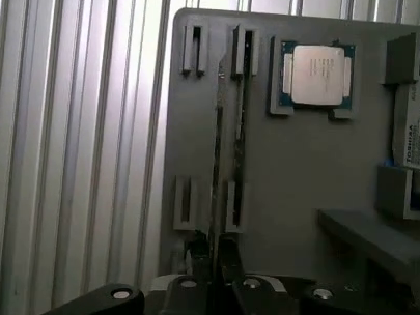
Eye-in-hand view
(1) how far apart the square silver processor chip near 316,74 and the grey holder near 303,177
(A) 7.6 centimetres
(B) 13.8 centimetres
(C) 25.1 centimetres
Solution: (A)
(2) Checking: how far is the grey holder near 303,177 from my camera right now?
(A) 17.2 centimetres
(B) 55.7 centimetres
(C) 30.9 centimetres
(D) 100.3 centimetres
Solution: (C)
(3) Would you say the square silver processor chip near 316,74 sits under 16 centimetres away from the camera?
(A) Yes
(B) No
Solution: (B)
